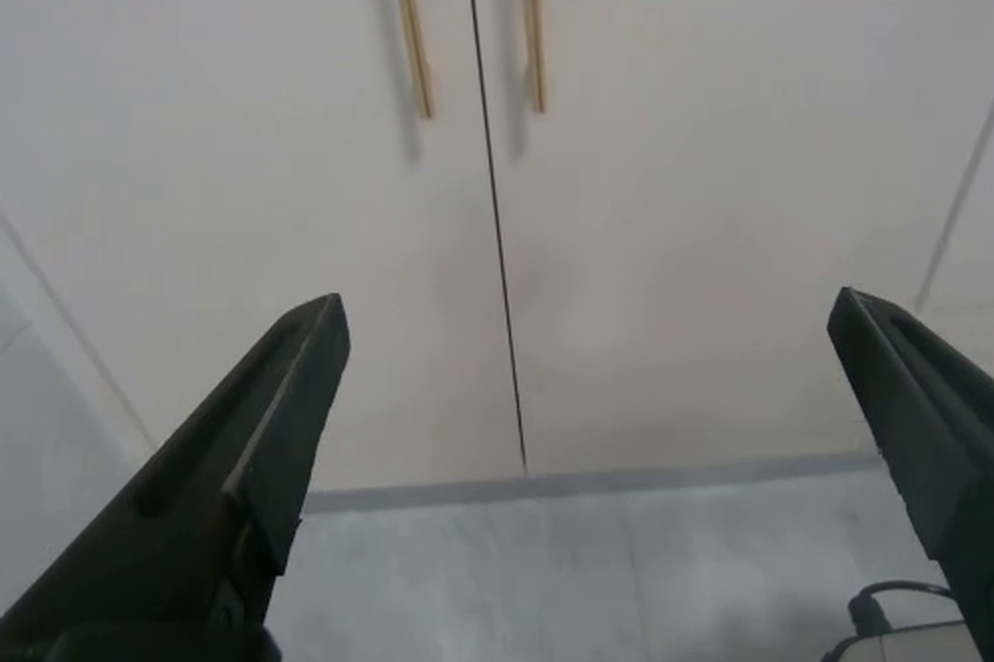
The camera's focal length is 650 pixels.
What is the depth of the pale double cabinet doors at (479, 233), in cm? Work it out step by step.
Real size ≈ 80.4 cm
Opposite edges: (12, 233), (939, 233)
Apparent size = 939 − 12 = 927 px
Depth = focal length × real size ÷ apparent size = 650 × 80.4 ÷ 927 = 56.4 cm
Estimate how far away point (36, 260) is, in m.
0.53
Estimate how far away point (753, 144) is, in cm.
52.3
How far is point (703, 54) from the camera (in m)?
0.47
